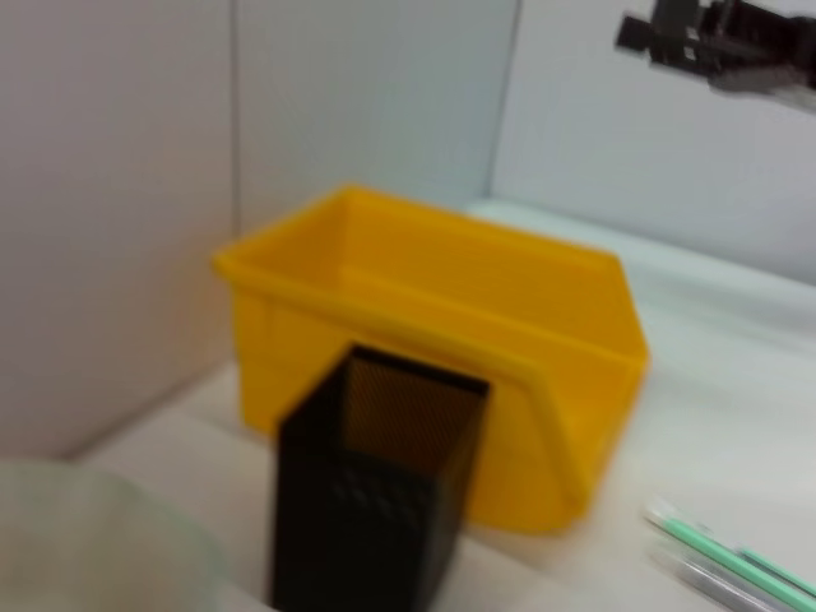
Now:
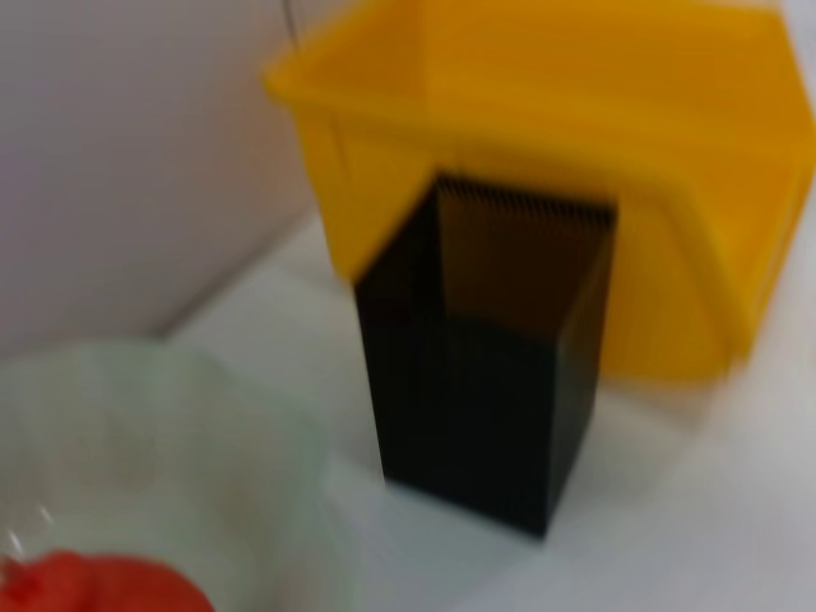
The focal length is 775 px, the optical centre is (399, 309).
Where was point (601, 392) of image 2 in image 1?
[464, 534]
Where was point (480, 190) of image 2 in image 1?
[384, 362]
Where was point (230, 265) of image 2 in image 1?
[147, 407]
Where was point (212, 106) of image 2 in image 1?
[157, 270]
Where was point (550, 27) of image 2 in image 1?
[439, 238]
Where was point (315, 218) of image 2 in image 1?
[226, 374]
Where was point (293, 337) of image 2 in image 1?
[202, 476]
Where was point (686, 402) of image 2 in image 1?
[535, 549]
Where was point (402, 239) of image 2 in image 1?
[322, 395]
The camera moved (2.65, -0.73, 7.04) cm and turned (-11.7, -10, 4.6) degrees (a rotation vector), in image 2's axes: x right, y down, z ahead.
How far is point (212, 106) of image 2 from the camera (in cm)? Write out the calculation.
In image 1: (157, 270)
Lens distortion: small
Corrected for the turn = (157, 270) rotated by (11.7, 10, -4.6) degrees = (286, 126)
Parallax in x = 286 - 212 = 74 px
Pixels from centre = 286 - 399 = -113 px
Depth = (focal length × move right - pixels from centre × move ahead) / parallax = (775 × 2.65 - (-113) × 7.04) / 74 = (2053.75 - (-795.52)) / 74 = 2849.27 / 74 = 38.5 cm
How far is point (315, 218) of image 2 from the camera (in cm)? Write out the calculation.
In image 1: (226, 374)
Lens distortion: small
Corrected for the turn = (226, 374) rotated by (11.7, 10, -4.6) degrees = (363, 223)
Parallax in x = 363 - 315 = 48 px
Pixels from centre = 363 - 399 = -36 px
Depth = (focal length × move right - pixels from centre × move ahead) / parallax = (775 × 2.65 - (-36) × 7.04) / 48 = (2053.75 - (-253.44)) / 48 = 2307.19 / 48 = 48.1 cm
